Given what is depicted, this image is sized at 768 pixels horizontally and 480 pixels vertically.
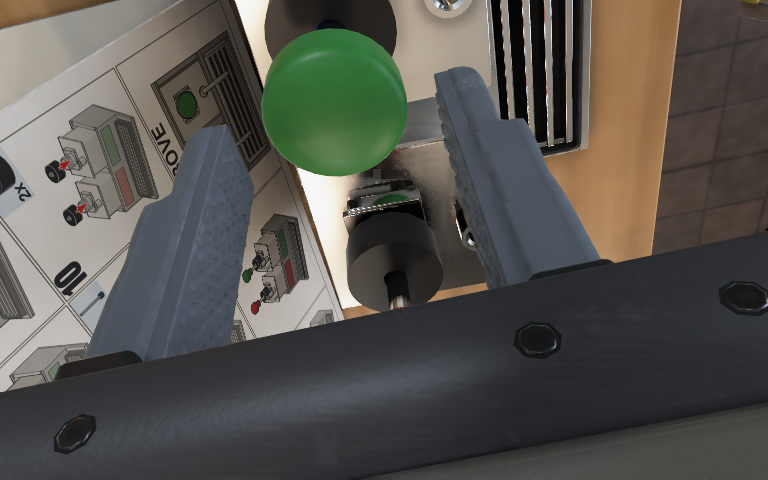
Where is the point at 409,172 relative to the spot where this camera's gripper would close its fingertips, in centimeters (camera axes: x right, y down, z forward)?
(2.4, -0.6, 13.8)

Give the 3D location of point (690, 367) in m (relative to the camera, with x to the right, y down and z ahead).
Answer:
(0.028, 0.012, 0.055)

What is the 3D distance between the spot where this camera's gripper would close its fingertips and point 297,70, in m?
0.019

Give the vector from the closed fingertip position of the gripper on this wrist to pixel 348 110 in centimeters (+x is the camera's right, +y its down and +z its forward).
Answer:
(0.2, -0.7, 0.7)

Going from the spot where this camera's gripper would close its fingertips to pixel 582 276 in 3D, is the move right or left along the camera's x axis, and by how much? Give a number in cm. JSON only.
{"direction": "right", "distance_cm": 3.3}

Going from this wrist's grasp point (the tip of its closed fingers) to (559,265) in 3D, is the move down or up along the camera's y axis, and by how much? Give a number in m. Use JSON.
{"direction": "down", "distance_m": 0.031}

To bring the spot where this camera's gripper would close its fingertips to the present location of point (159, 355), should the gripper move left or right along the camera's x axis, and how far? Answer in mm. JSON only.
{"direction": "left", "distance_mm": 23}

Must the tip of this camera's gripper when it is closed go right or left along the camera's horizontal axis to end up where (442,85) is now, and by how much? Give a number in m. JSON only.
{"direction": "right", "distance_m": 0.025}

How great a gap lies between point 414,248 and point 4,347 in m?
0.189

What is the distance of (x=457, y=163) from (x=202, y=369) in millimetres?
77

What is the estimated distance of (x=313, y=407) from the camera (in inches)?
2.37

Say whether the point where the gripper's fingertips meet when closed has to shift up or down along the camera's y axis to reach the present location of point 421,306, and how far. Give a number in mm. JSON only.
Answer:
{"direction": "down", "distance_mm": 35}

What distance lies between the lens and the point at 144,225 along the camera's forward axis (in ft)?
0.383

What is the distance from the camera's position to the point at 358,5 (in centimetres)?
20.2

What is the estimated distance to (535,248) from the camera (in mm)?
88

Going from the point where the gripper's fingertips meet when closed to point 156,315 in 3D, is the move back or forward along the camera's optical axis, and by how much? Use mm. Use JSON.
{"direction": "back", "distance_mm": 54}

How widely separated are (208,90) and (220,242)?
0.259 m

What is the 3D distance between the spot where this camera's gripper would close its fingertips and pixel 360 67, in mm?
18

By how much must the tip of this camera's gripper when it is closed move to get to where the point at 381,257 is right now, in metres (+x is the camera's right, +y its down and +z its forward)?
(0.010, 0.035, 0.124)

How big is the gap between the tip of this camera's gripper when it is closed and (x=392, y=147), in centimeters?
2.3
